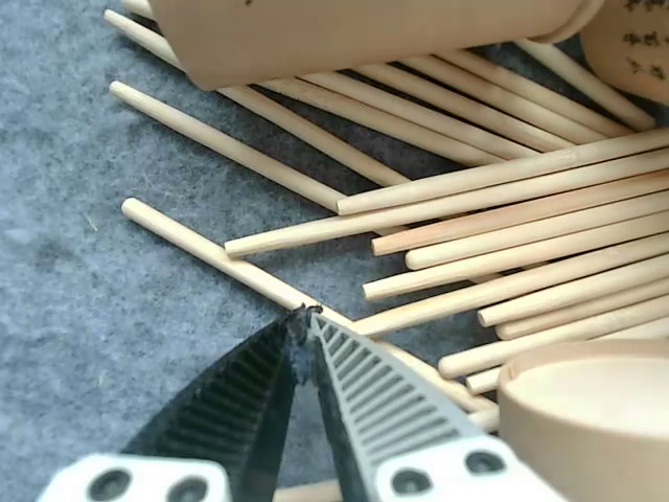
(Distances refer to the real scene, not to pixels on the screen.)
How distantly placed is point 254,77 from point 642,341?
118 millimetres

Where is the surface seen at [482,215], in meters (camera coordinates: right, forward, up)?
(0.040, 0.126, 0.009)

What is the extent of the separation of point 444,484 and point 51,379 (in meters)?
0.113

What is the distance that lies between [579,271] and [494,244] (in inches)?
0.95

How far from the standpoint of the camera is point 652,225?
12.9 cm

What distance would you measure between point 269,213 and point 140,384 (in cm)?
5.9

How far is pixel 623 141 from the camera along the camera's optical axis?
0.429ft

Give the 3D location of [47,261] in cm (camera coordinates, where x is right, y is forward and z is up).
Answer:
(-8.0, 13.3, -0.3)

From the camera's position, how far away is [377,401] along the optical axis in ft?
0.291

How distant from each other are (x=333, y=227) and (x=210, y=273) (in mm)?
37

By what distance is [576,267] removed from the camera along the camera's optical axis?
126 mm

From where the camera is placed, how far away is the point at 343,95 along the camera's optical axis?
135mm

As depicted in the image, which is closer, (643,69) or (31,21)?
(643,69)

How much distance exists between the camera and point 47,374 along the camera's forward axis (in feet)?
0.427

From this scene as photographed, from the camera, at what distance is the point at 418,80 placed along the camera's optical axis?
0.444ft

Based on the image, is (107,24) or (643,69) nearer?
(643,69)

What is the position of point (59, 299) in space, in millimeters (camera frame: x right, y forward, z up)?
(-77, 132, -14)

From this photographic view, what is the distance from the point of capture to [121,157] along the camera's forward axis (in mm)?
136

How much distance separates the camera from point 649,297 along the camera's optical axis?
12.7 cm

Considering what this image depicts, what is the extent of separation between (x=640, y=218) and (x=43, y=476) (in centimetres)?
17.7
